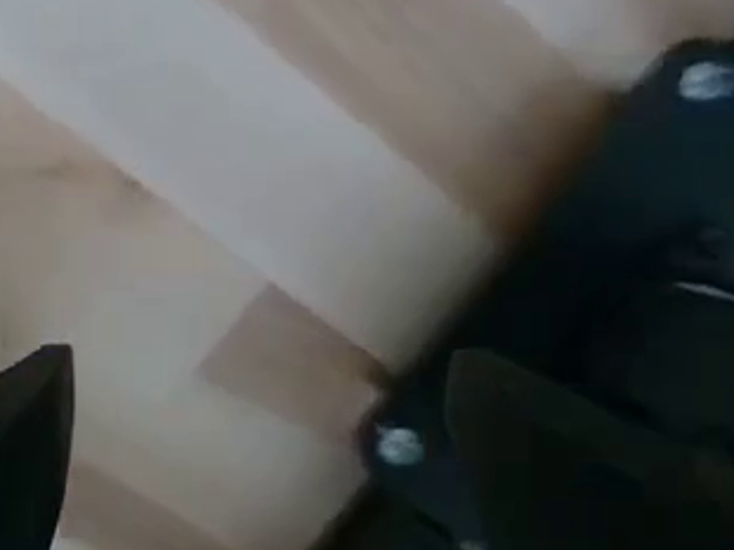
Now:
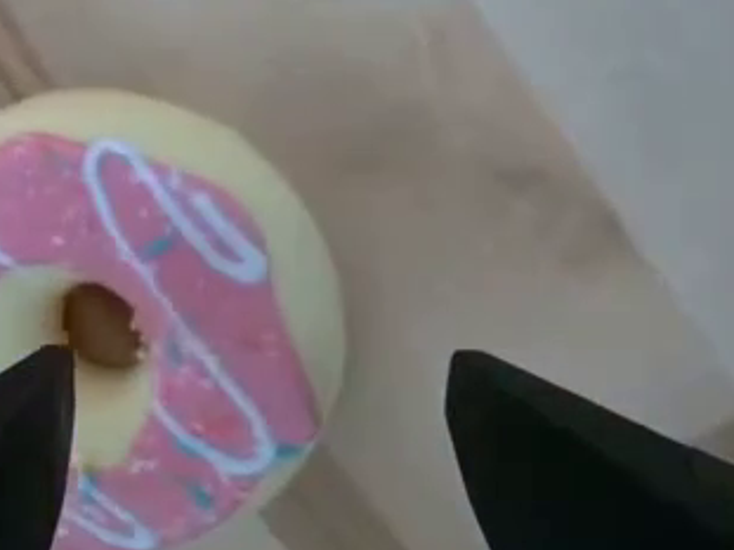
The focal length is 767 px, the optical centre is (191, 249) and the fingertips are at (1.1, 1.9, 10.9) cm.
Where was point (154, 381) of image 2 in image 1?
out of view
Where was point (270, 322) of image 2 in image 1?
out of view
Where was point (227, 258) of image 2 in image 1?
out of view
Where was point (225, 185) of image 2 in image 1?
out of view
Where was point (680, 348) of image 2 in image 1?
[209, 254]
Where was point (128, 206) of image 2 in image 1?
out of view
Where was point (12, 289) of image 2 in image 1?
out of view
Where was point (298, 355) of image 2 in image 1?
out of view
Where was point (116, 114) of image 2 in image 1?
out of view
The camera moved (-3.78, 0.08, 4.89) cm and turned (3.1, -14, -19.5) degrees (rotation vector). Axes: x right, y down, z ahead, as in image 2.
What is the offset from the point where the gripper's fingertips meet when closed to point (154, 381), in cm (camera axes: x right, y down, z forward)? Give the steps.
Same point in image 1: out of view, so can't triangulate
Estimated depth: about 12.0 cm
Right of the camera = (x - centre x) * depth / focal length = (154 - 191) * 12.0 / 767 = -0.6 cm
Down from the camera = (y - centre y) * depth / focal length = (381 - 249) * 12.0 / 767 = 2.1 cm
From the fingertips = (right, down, depth) - fingertips = (-0.6, 2.1, 12.0) - (1.1, 1.9, 10.9) = (-1.7, 0.2, 1.1) cm
Between the fingers? maybe
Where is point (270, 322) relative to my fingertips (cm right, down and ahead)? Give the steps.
Same point in image 1: out of view, so can't triangulate
Estimated depth: about 11.5 cm
Right of the camera = (x - centre x) * depth / focal length = (270 - 191) * 11.5 / 767 = 1.2 cm
Down from the camera = (y - centre y) * depth / focal length = (322 - 249) * 11.5 / 767 = 1.1 cm
From the fingertips = (right, down, depth) - fingertips = (1.2, 1.1, 11.5) - (1.1, 1.9, 10.9) = (0.1, -0.8, 0.6) cm
Between the fingers? maybe
